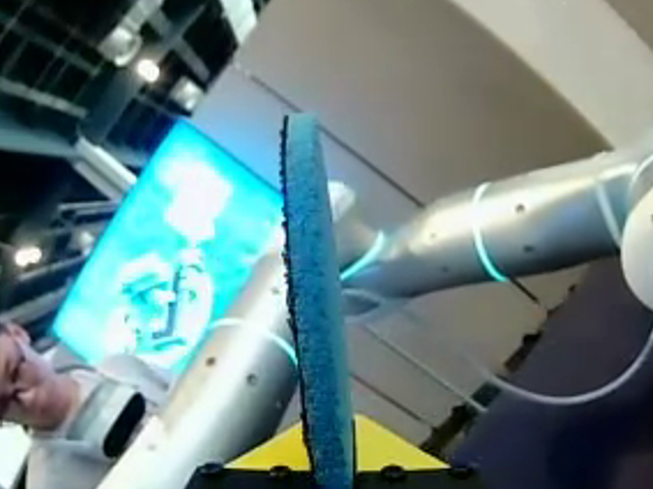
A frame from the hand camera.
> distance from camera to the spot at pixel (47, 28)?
5.247 m
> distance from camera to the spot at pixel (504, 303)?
2.051 m
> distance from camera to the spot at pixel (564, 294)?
2.009 m
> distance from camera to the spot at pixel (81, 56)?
6.236 m
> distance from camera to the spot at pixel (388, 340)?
2.051 m
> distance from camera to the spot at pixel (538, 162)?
1.743 m
